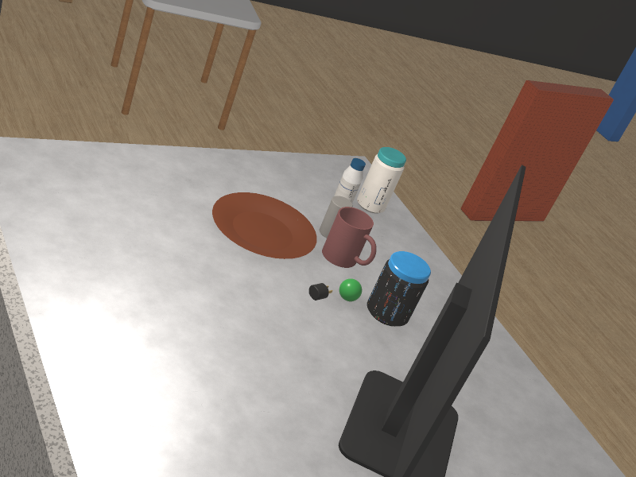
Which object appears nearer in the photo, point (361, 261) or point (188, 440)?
point (188, 440)

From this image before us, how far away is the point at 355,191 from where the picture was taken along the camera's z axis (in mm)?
1945

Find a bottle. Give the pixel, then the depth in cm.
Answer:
[351, 180], 192.2 cm

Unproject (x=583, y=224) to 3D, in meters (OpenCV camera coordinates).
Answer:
(1.162, -0.061, 3.957)

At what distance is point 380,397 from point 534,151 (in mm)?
2246

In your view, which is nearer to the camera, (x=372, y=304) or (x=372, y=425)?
(x=372, y=425)

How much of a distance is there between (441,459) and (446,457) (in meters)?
0.011

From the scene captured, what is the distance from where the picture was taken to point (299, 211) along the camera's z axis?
6.073 feet

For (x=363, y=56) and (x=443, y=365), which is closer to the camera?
(x=443, y=365)

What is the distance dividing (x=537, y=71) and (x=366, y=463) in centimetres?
450.9

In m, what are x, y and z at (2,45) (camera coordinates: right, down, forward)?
(-1.218, -0.745, 3.499)

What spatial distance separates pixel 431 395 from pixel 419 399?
0.118 metres

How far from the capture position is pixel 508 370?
1.685 m

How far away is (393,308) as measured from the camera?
164.2 centimetres

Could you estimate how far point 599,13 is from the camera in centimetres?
548.8

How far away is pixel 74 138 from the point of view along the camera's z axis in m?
3.135

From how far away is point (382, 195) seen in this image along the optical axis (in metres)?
1.956

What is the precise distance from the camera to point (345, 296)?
1669mm
